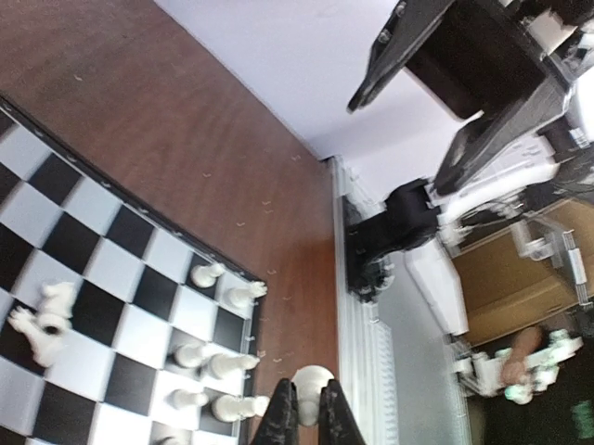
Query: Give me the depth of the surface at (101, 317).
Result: 14.7 cm
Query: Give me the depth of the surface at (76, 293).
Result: 14.0 cm
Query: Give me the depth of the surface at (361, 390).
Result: 34.5 cm
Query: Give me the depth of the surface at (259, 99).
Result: 46.9 cm
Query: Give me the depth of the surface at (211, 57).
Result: 40.5 cm
